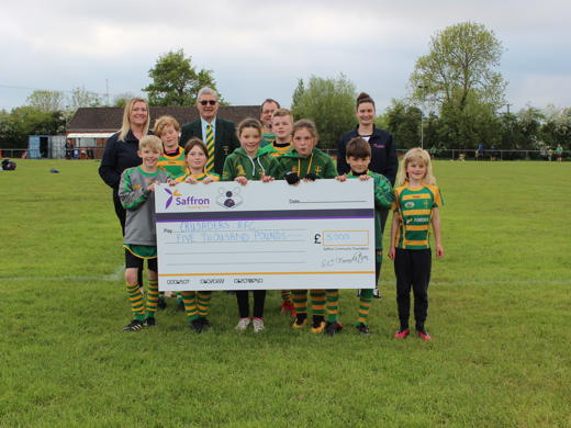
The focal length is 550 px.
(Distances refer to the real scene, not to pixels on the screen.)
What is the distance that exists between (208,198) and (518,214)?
427 inches

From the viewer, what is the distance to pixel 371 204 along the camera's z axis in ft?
15.7

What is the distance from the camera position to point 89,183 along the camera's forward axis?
21850 millimetres

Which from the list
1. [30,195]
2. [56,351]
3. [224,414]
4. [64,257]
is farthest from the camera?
[30,195]

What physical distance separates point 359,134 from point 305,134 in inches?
45.3

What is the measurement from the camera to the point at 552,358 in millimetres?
4476

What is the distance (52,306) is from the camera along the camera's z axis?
5.73 m

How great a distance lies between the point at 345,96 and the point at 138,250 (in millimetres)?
69604

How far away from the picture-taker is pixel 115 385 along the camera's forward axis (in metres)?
3.84

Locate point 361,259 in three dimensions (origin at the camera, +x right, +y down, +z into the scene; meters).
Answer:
(0.66, 0.39, 4.83)

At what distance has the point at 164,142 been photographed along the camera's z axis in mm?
5652

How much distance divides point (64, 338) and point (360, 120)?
11.5 ft

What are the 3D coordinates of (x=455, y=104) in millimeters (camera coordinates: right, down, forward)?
(19884, -12833, 65981)

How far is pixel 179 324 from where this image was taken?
5.29 m

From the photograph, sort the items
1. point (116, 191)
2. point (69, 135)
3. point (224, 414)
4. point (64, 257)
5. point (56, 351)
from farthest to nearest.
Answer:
point (69, 135) > point (64, 257) > point (116, 191) > point (56, 351) > point (224, 414)

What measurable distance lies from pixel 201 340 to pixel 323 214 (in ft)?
4.99

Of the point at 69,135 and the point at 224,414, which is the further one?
the point at 69,135

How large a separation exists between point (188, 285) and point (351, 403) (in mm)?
1873

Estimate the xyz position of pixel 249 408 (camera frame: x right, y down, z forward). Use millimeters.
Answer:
(-229, 1248, 3538)

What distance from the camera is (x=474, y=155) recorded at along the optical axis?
60.6 metres

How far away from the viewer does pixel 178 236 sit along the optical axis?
485 centimetres

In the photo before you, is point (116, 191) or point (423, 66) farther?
point (423, 66)

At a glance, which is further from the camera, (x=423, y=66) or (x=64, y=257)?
(x=423, y=66)
